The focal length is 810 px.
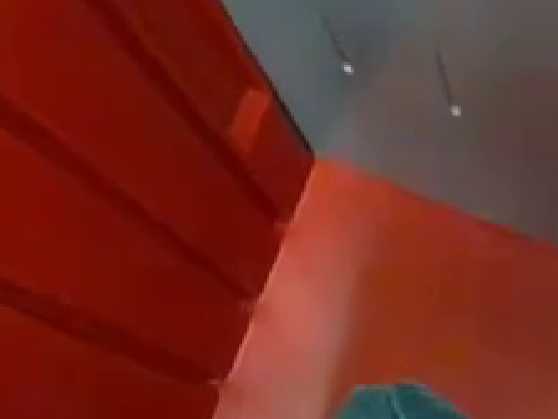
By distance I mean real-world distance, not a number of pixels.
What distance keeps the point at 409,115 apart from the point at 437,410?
147 millimetres

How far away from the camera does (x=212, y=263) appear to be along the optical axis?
255mm

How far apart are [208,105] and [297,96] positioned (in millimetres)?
39

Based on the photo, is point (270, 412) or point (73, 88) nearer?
point (73, 88)

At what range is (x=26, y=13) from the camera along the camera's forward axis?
0.16 meters

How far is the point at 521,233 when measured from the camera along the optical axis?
0.883 ft

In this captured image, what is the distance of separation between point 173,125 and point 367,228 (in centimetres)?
9.9

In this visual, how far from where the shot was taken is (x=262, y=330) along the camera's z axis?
28.8 centimetres

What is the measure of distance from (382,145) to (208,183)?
5.8cm

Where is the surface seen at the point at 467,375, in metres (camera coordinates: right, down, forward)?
(0.063, 0.055, 0.263)

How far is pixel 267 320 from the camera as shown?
0.29 meters

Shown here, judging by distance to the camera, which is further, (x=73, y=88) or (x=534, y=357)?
(x=534, y=357)

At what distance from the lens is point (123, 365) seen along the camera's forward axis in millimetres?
225

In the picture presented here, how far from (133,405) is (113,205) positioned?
67mm

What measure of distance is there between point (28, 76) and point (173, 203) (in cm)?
6.9

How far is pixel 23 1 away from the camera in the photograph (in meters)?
0.16

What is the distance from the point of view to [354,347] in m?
0.28

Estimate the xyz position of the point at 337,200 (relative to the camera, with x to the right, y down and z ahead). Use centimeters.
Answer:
(2.2, -0.3, 29.6)

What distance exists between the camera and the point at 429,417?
0.09 metres

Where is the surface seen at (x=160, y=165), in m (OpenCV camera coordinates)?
(-0.031, -0.011, 0.215)
